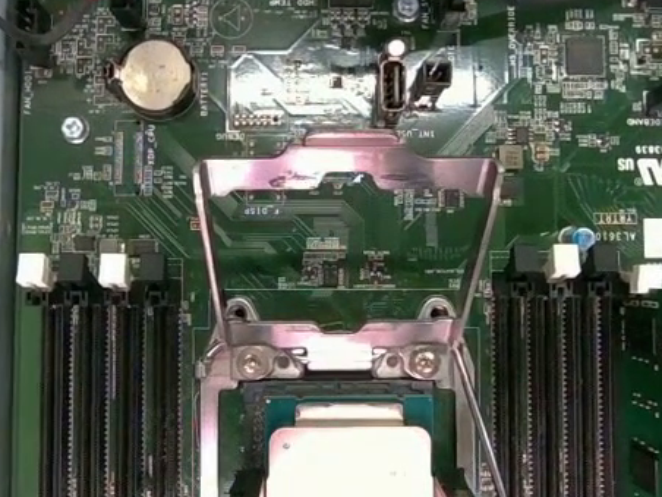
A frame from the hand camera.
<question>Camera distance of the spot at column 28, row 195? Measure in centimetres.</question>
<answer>about 16.3 centimetres</answer>
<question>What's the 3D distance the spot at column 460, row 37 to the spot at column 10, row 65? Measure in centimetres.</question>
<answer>about 12.9 centimetres</answer>
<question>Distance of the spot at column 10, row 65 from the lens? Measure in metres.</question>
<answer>about 0.161 metres</answer>
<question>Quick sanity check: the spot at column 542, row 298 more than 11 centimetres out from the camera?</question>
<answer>yes</answer>
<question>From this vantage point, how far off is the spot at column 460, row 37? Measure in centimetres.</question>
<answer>about 17.0 centimetres</answer>
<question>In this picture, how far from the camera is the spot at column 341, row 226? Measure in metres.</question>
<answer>about 0.166 metres</answer>
